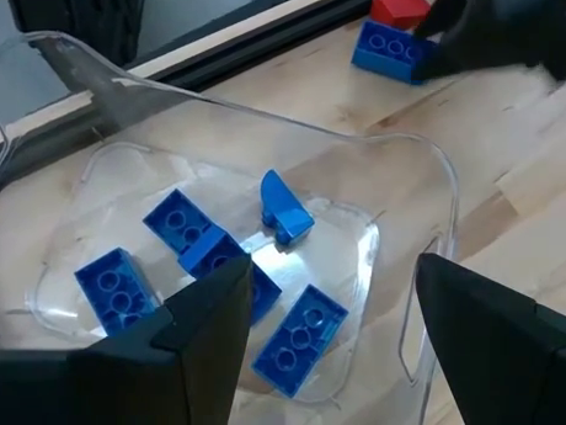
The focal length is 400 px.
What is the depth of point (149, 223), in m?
0.264
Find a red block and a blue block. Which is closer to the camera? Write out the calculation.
Red block: at (400, 8), depth ≈ 34.5 cm
Blue block: at (297, 345), depth ≈ 25.0 cm
Compare the depths: 25.0 < 34.5
Answer: blue block
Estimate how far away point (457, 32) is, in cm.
24.2
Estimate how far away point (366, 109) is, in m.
0.335
